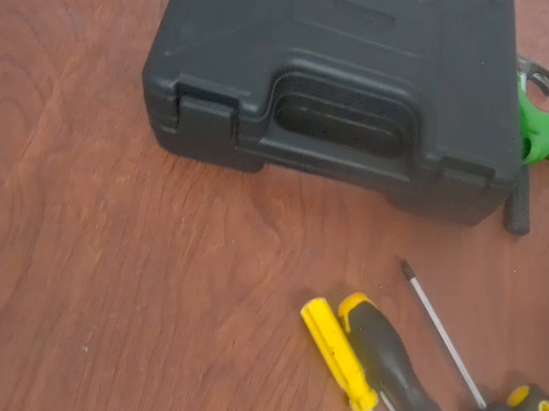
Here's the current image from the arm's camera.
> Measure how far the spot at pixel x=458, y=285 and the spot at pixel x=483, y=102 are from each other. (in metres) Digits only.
0.12
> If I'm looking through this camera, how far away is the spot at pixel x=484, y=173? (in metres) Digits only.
0.26
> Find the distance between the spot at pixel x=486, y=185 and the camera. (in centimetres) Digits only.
26
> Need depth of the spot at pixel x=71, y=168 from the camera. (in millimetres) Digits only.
309
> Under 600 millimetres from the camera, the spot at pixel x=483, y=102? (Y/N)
Y.
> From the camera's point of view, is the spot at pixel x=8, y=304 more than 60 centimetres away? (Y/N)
N.
